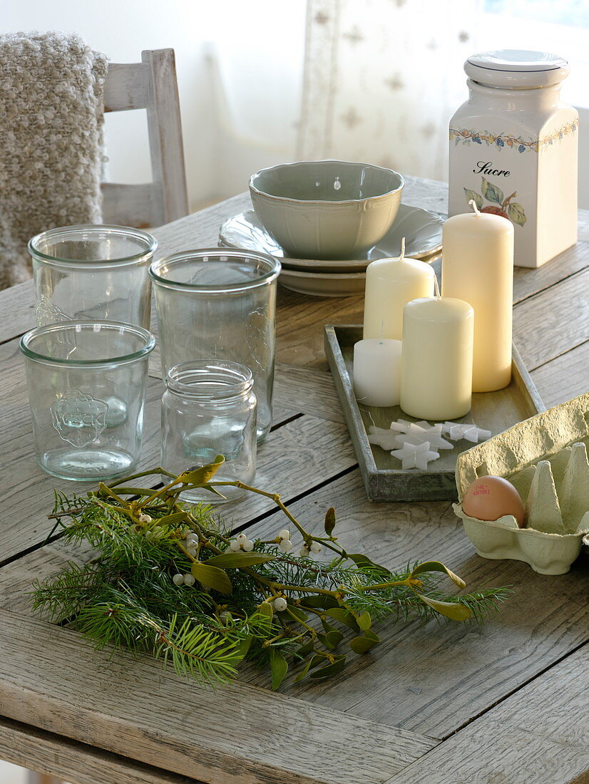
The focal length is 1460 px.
Q: Give me the range from the camera to the cream pillar candle seen at (482, 289). [cm] No need to be exact.
A: ~128 cm
Q: The clear glass jar seen at (219, 314): less than 71 cm from camera? Reply YES or NO.
A: NO
Q: distance from camera to the grey weathered tray seen at (439, 469) (cm)? No need to be exact.
A: ~116 cm
Q: From where this photo was taken, how far away is the stacked plate seen at (338, 271) (cm)? No need to be exact.
A: ~148 cm
Q: is the spot at pixel (96, 72) behind the spot at pixel (545, 515) depth-wise
Reply YES or NO.
A: YES
